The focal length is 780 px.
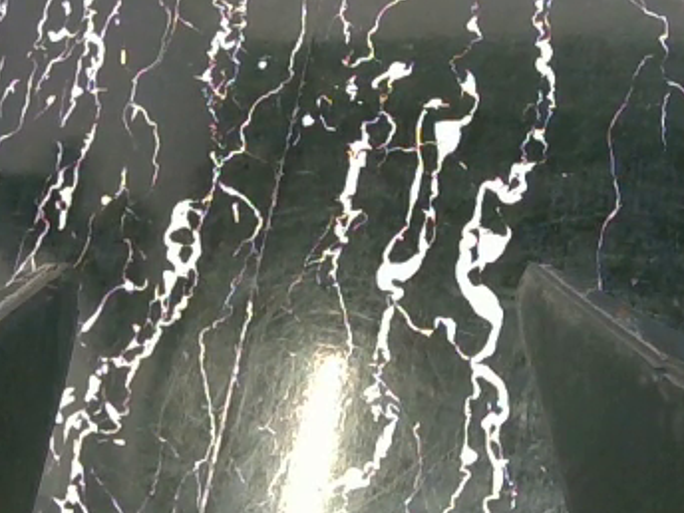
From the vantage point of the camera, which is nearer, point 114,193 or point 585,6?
point 585,6

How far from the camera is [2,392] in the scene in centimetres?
11.4

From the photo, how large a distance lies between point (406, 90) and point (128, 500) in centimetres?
26.5

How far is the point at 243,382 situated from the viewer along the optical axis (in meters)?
0.413

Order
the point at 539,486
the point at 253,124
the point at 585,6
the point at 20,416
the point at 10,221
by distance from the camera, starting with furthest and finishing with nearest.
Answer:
the point at 10,221
the point at 253,124
the point at 585,6
the point at 539,486
the point at 20,416

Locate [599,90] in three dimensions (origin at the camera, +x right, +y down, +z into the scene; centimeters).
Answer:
(12.5, -8.1, 37.8)

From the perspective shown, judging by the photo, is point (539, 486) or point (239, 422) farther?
point (239, 422)

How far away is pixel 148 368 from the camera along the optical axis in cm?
43.4

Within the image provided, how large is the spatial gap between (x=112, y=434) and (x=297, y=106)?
209mm

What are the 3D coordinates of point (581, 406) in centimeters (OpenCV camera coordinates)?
(3.6, 2.2, 12.2)

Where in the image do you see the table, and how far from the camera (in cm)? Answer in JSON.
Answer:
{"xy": [297, 279], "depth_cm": 41.3}

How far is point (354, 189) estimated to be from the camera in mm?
412

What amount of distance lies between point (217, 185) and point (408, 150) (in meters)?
0.113

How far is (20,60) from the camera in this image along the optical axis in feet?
1.694

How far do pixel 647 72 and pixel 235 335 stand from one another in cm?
24.6

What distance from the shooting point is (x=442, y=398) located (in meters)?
0.376

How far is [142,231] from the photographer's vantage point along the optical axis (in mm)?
453

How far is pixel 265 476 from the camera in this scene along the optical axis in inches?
15.69
